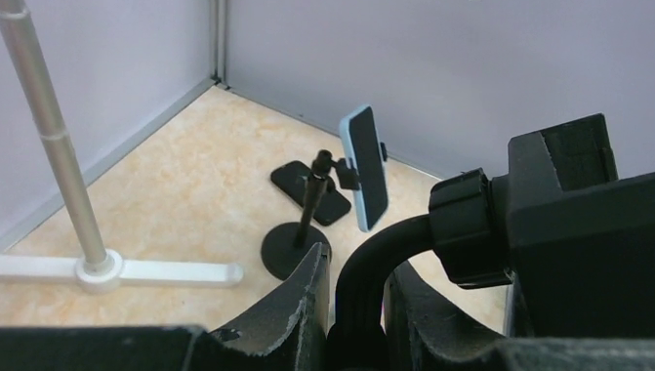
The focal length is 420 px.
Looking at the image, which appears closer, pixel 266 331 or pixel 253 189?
pixel 266 331

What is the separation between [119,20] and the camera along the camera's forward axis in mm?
685

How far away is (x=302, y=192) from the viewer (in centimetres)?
75.8

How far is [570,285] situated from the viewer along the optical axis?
75 mm

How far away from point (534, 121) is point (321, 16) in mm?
464

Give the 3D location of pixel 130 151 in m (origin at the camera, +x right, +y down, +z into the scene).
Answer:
(-0.346, -0.059, 0.769)

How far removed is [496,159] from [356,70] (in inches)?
13.82

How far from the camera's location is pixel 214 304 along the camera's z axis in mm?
595

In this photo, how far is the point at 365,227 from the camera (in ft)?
1.709

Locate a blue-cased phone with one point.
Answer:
(365, 168)

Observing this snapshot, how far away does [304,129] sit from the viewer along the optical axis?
2.966ft

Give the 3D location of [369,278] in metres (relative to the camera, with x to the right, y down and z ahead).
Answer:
(0.012, 0.026, 0.117)

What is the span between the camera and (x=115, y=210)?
67.5 centimetres

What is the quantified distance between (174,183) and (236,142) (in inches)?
6.10

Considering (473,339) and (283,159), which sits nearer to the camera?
(473,339)

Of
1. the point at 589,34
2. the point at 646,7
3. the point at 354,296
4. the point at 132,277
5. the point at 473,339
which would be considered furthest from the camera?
the point at 589,34

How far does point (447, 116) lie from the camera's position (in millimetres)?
865

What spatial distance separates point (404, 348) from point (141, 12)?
77.4 centimetres
